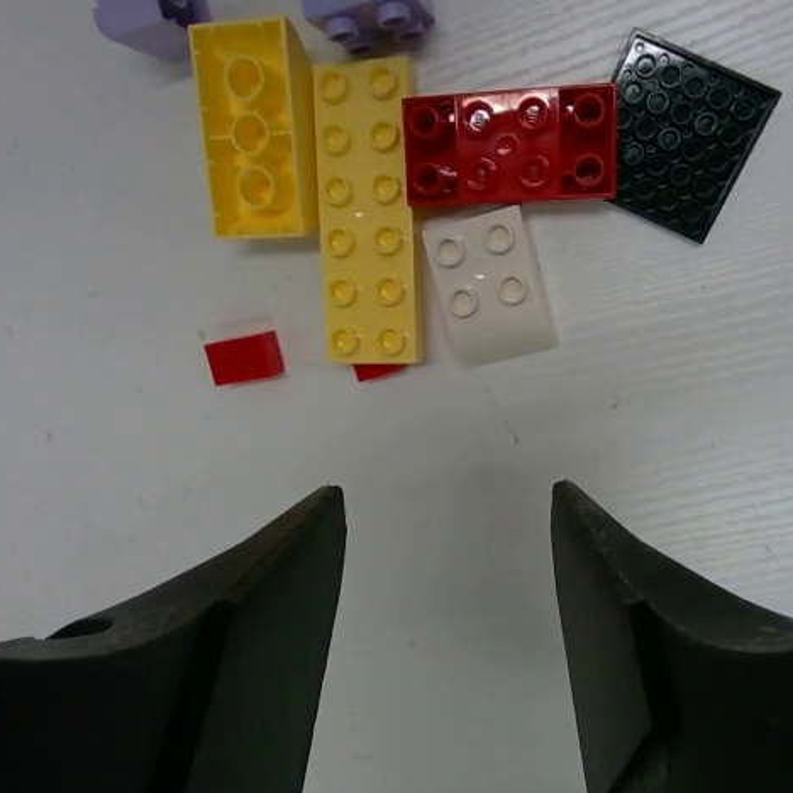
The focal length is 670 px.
With respect to the purple brick located at (353, 24), the fingertips show up on the right side of the frame.
Sideways direction for the yellow brick located at (251, 63) to reach alignment with the gripper, in image terms: right.
